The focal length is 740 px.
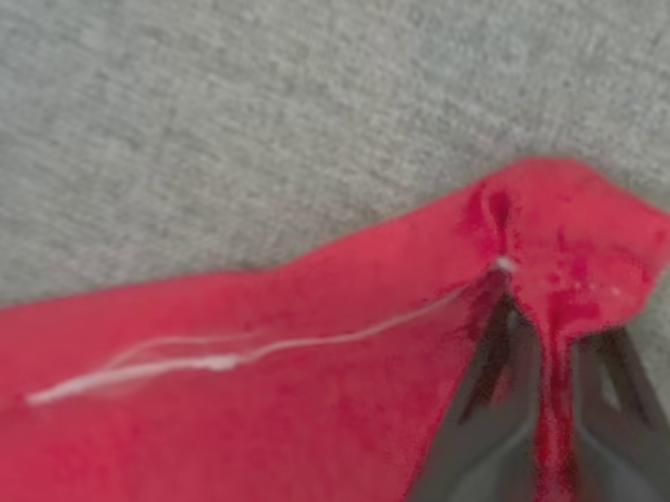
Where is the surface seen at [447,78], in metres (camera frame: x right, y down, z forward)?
(0.013, -0.020, 0.082)

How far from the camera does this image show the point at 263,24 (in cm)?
8.8

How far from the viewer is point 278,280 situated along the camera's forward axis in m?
0.094

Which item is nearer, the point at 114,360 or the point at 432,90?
the point at 432,90

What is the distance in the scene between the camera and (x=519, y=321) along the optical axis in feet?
0.275

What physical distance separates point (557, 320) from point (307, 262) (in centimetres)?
3.1

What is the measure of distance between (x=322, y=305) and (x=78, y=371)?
0.034 m

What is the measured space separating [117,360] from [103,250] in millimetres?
14

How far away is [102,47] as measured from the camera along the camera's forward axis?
0.313ft

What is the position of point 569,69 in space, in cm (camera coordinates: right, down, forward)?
(2.6, -2.0, 7.8)

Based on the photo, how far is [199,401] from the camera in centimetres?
10.2

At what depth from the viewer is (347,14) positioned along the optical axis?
0.085 m

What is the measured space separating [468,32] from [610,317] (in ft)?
0.119

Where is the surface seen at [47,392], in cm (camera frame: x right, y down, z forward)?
(-3.6, 1.9, 10.8)

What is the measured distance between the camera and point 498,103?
0.266 ft

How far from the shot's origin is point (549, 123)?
0.261ft

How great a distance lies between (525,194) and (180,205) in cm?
4.3

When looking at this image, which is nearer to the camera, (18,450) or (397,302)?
(397,302)

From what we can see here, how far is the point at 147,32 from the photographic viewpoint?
9.3cm
